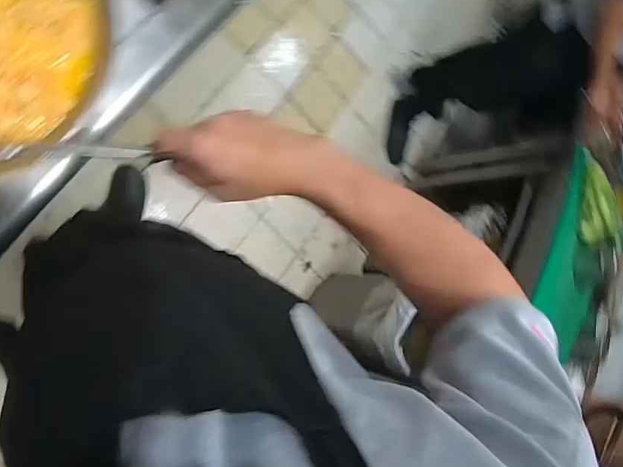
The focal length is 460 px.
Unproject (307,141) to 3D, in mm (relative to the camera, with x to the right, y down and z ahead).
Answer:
(-2, -74, 373)

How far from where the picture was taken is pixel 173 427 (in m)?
0.227

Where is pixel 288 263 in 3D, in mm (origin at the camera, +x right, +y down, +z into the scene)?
(-78, 106, 1635)

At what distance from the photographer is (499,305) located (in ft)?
1.144

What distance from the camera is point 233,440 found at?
0.737ft

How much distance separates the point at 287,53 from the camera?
1.646 m

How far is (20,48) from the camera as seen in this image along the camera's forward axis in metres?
0.409

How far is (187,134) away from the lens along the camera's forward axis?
0.387 metres

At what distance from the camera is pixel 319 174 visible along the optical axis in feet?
1.221

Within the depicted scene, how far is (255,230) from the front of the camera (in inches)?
62.47

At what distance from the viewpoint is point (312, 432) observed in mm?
234
